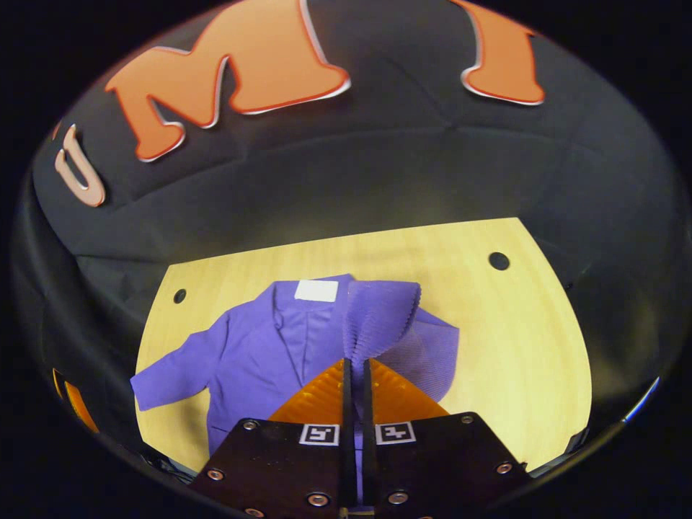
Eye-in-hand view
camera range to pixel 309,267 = 526 mm.
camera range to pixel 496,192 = 405 mm.
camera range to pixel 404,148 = 315 mm.
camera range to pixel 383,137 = 294 mm.
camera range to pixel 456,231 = 522 mm.
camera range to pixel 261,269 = 546 mm.
